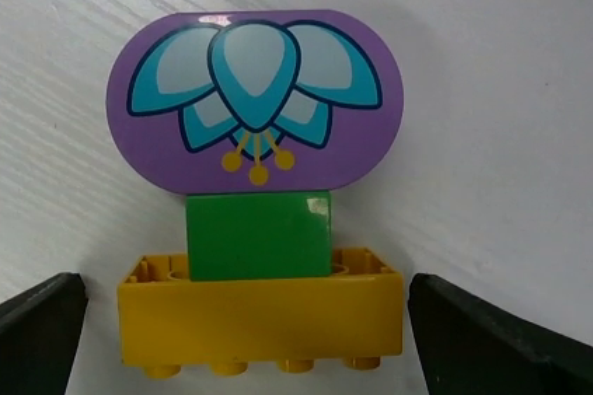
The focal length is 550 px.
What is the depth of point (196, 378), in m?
0.156
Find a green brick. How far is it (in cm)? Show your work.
Position in the image: (246, 237)
Opposite edges: (188, 238), (330, 233)
Size in pixels = sqrt((330 - 188)^2 + (238 - 233)^2) = 142 px
Real size: about 3.0 cm
Depth = focal length * real size / size in pixels = 550 * 3.0 / 142 = 11.6 cm
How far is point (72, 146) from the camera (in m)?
0.147
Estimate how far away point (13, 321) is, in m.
0.108
